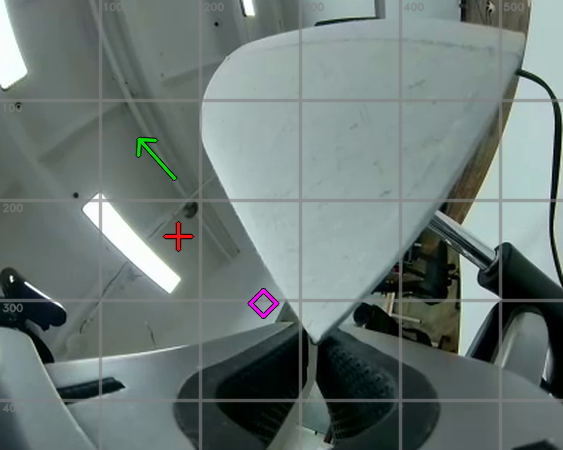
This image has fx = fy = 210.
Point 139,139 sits 214 cm from the camera.
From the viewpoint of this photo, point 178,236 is 289 cm away.
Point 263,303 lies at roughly 312 cm from the camera.
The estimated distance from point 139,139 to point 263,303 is 276 cm.
